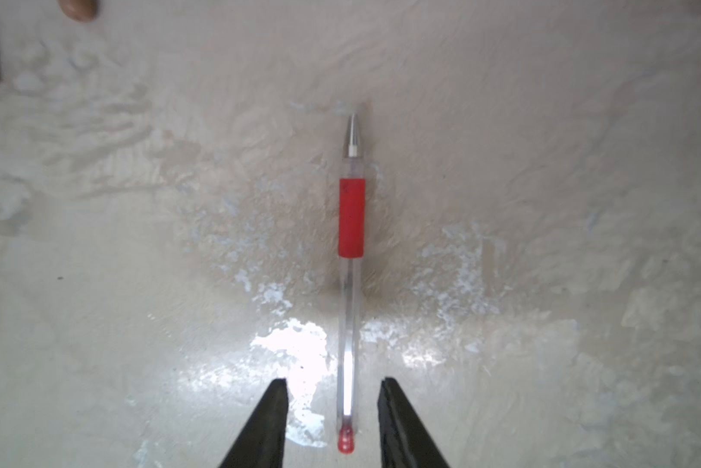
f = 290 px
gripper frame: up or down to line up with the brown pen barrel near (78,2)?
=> up
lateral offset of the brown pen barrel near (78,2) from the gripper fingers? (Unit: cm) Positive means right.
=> -9.7
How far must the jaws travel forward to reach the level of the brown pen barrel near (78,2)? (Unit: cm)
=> 7.8
